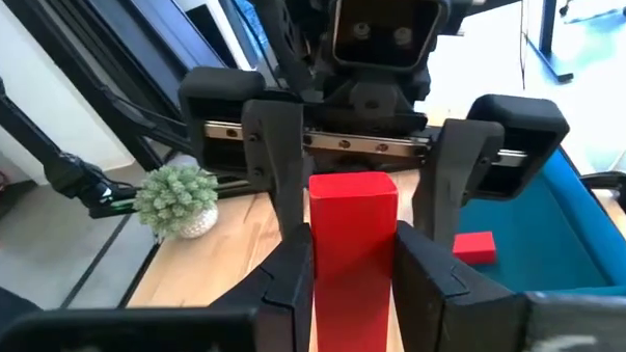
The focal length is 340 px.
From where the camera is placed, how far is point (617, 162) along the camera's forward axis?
1541 millimetres

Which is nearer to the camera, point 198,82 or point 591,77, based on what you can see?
point 198,82

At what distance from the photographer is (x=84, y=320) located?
3.6 cm

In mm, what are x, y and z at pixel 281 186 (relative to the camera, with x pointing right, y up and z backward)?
(-15, -5, -158)

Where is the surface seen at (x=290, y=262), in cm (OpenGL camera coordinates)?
(-0.5, -2.0, -7.7)

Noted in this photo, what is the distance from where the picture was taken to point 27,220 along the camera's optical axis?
3.042 meters

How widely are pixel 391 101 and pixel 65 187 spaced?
2.811 feet

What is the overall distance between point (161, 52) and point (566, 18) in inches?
129.02

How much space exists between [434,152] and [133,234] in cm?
266.6

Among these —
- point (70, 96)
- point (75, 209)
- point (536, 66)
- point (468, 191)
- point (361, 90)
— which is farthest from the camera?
point (75, 209)

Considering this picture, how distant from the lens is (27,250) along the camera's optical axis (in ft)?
8.749

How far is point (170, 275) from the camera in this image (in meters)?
0.615

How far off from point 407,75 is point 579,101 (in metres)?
2.341

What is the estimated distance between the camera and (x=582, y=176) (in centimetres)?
44.6

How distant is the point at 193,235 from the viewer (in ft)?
2.140

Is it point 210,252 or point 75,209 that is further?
point 75,209

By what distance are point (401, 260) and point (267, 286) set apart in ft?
0.104

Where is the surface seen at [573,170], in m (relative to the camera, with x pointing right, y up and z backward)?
(0.347, 0.007, -0.442)

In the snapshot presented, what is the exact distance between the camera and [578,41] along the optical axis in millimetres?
2402

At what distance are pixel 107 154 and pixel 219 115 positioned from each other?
3.193 m

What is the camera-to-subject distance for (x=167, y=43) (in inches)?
106.21

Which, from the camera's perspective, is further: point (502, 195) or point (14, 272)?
point (14, 272)

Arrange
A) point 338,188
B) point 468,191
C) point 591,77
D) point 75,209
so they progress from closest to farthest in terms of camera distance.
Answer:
point 338,188 < point 468,191 < point 591,77 < point 75,209
